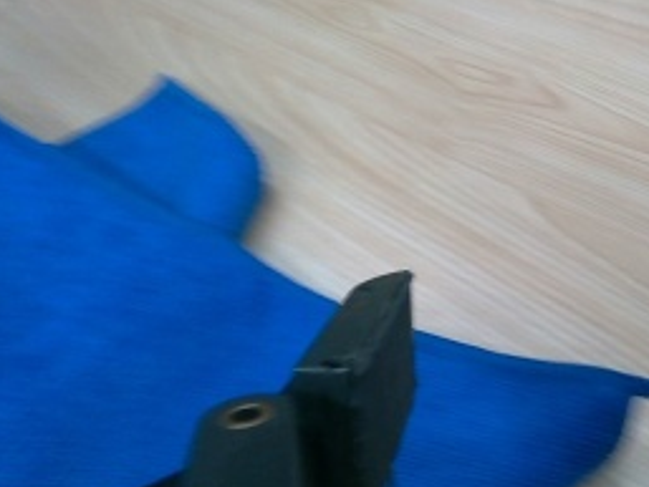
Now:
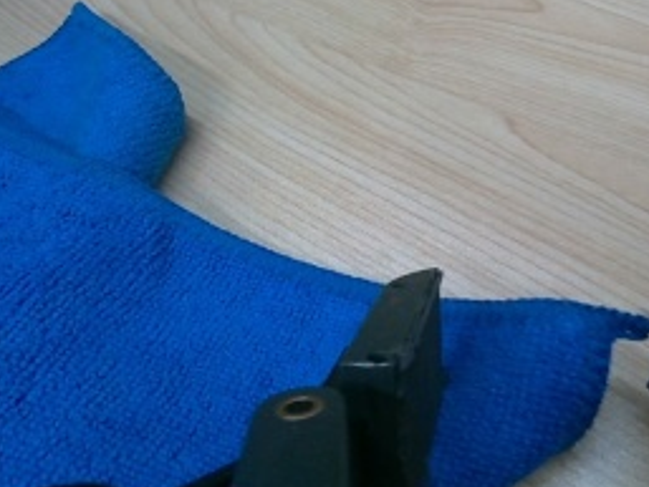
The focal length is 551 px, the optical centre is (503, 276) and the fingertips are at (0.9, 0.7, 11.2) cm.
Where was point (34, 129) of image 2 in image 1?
[131, 183]
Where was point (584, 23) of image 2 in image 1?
[597, 122]
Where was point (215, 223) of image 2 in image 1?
[291, 276]
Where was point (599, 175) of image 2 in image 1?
[610, 254]
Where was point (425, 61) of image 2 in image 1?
[465, 145]
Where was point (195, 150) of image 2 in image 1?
[273, 211]
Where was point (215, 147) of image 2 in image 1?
[290, 209]
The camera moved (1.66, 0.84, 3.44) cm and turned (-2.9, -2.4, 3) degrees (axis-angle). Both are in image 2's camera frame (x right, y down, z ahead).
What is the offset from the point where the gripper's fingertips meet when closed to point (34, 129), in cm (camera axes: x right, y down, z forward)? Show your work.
Same point in image 1: (131, 183)
Lens distortion: small
With the camera's turn undone = (131, 183) rotated by (2.9, 2.4, -3) degrees = (156, 176)
Disparity in x = 156 - 34 = 122 px
Pixels from centre = 156 - 503 = -347 px
Depth = (focal length × move right - pixels from centre × move ahead) / disparity = (551 × 1.66 - (-347) × 3.44) / 122 = (914.66 - (-1193.68)) / 122 = 2108.34 / 122 = 17.3 cm
Right of the camera ≈ -14.9 cm
Down from the camera ≈ -4.6 cm
From the fingertips = (right, down, depth) - fingertips = (-14.9, -4.6, 17.3) - (0.9, 0.7, 11.2) = (-15.8, -5.3, 6.1) cm
Between the fingers? no
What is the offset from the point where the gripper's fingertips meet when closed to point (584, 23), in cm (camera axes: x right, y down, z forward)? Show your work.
Same point in image 1: (597, 122)
Lens distortion: small
With the camera's turn undone = (597, 122) rotated by (2.9, 2.4, -3) degrees = (613, 85)
Disparity in y = 85 - 23 = 62 px
Pixels from centre = 85 - 276 = -191 px
Depth = (focal length × move down - pixels from centre × move ahead) / disparity = (551 × 0.84 - (-191) × 3.44) / 62 = (462.84 - (-657.04)) / 62 = 1119.88 / 62 = 18.1 cm
Right of the camera = (x - centre x) × depth / focal length = (584 - 503) × 18.1 / 551 = 2.7 cm
Down from the camera = (y - centre y) × depth / focal length = (23 - 276) × 18.1 / 551 = -8.3 cm
From the fingertips = (right, down, depth) - fingertips = (2.7, -8.3, 18.1) - (0.9, 0.7, 11.2) = (1.8, -9.0, 6.9) cm
Between the fingers? no
